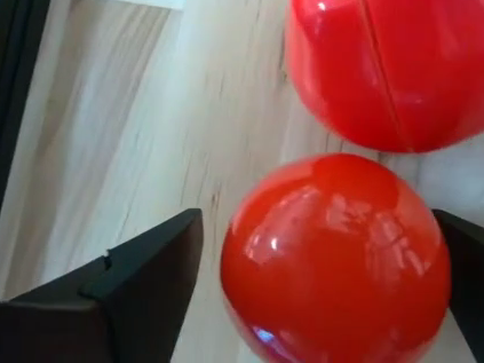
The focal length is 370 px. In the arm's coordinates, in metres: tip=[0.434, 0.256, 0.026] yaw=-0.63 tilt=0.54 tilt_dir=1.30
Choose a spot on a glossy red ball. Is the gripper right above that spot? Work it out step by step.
Glossy red ball: pixel (335, 254)
Where the gripper would land: (315, 225)
Error right in the picture: about 0.008 m
Error up in the picture: about -0.006 m
Picture right, in the arm's axes = (cos(yaw), sin(yaw)) = (cos(-0.63), sin(-0.63)) = (0.808, -0.589)
Picture up, in the arm's axes = (-sin(yaw), cos(yaw)) = (0.589, 0.808)
Move = error right * picture right + error up * picture up = 0.008 * (0.808, -0.589) + (-0.006) * (0.589, 0.808) = (0.003, -0.010) m
Target = tip + move = (0.434, 0.256) + (0.003, -0.010) = (0.437, 0.246) m
Distance to move = sqrt(0.003^2 + (-0.010)^2) = 0.010 m
Lined up (within 0.02 m)? 0.010 < 0.02, so yes
